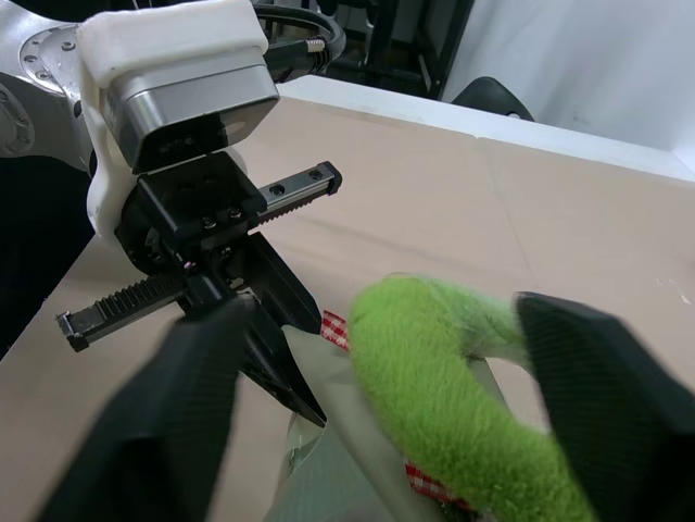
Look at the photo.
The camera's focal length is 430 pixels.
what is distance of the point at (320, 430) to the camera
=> 13.8 centimeters
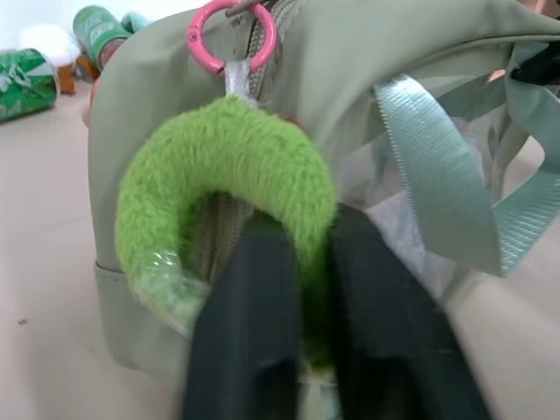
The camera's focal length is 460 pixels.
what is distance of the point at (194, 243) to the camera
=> 9.7 centimeters
